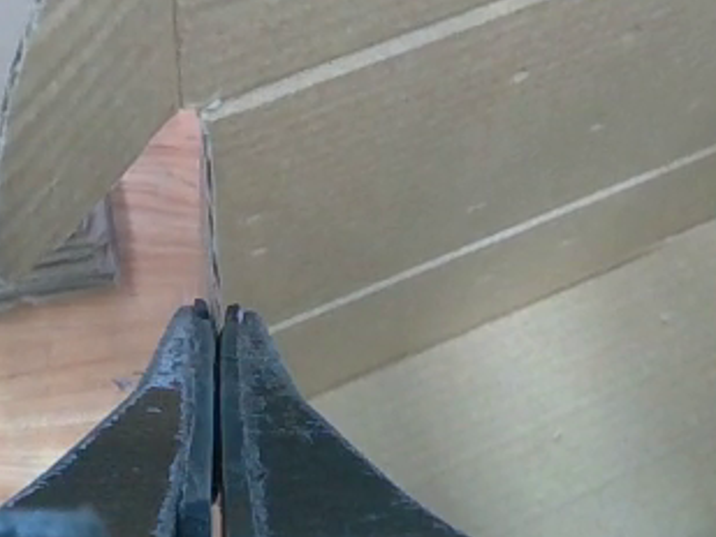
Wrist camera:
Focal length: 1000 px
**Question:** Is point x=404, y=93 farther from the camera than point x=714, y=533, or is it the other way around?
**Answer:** Probably point x=714, y=533.

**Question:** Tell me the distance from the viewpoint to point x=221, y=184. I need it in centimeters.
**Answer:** Looks like 15.2 cm.

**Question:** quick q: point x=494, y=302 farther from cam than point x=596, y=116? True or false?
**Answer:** True.

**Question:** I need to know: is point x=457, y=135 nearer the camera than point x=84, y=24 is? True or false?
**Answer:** False.

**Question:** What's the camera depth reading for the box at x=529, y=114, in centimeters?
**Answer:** The depth is 18.6 cm.

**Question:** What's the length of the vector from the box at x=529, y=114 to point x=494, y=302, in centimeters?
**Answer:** Best guess: 9.2 cm.

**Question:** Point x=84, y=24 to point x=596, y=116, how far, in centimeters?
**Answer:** roughly 12.1 cm

